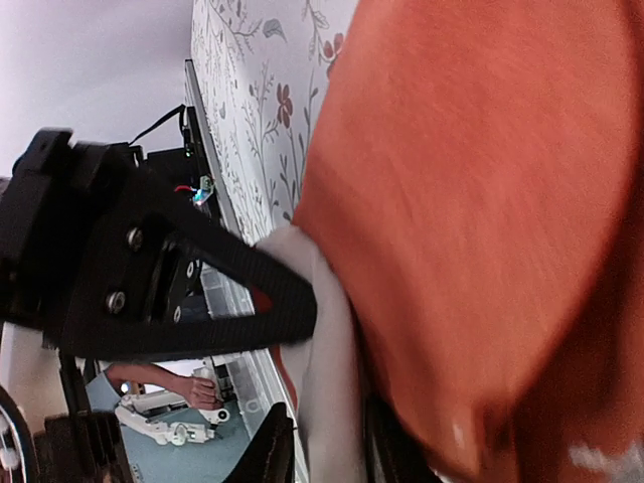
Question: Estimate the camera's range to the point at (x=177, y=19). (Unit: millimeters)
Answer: About 409mm.

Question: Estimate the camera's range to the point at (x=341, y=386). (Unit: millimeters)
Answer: About 82mm.

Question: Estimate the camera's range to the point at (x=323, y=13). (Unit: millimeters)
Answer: About 92mm.

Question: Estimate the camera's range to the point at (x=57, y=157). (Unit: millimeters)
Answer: About 82mm.

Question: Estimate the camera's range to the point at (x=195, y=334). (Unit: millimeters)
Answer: About 95mm.

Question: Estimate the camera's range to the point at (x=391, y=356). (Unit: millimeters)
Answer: About 78mm.

